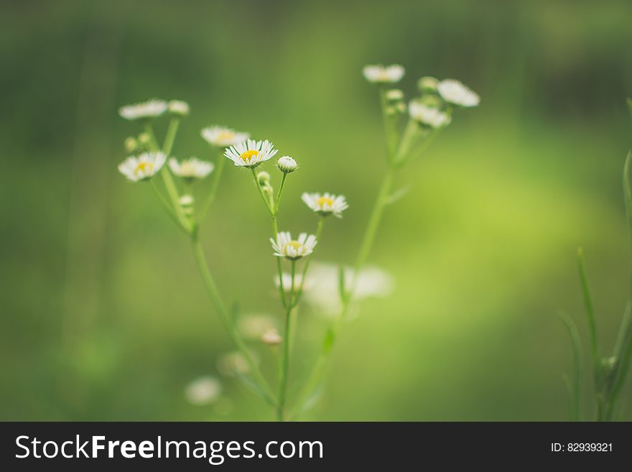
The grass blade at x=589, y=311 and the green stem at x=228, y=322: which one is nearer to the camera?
grass blade

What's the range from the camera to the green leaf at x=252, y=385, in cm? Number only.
19.4

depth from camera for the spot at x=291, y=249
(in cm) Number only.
17.5

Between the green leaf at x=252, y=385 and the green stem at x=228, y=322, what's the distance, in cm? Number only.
2.0

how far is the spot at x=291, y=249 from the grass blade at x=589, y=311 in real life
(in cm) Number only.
7.9

